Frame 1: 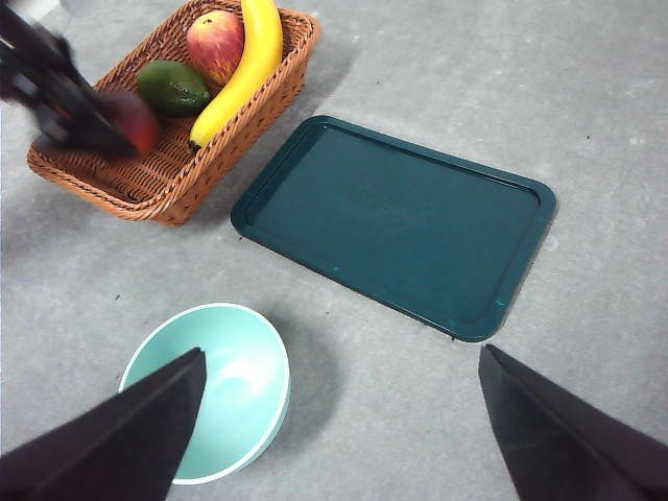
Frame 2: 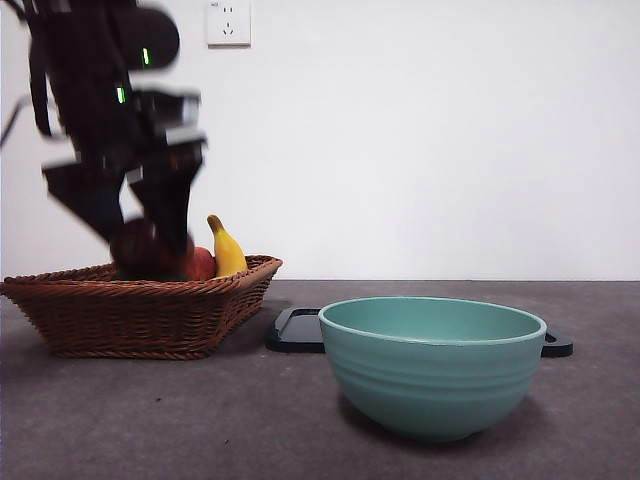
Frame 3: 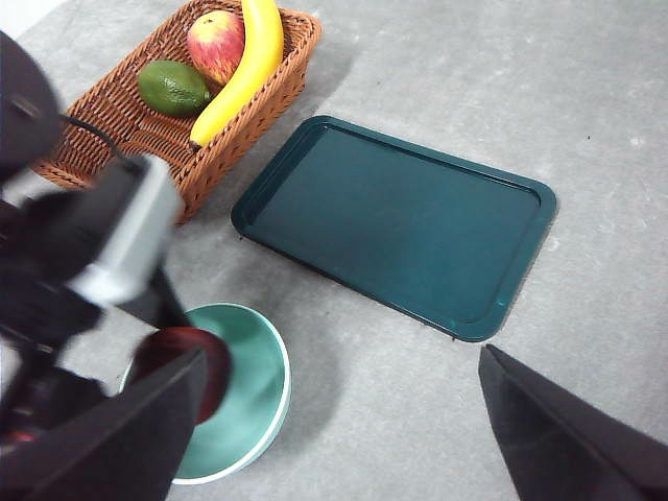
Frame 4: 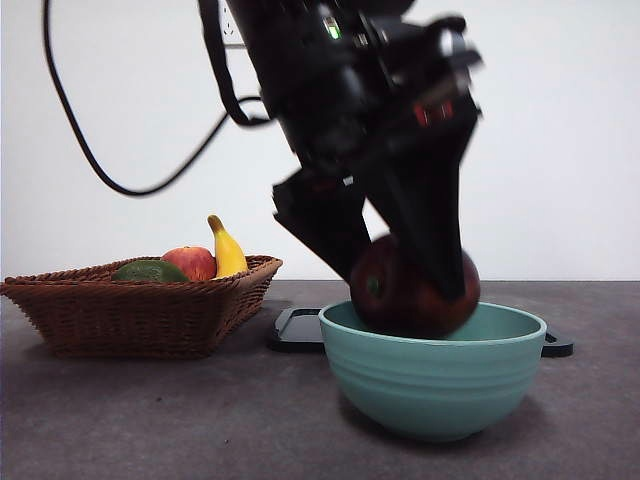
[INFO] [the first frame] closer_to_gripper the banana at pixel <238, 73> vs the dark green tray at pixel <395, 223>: dark green tray
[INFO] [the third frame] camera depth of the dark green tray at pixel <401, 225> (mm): 420
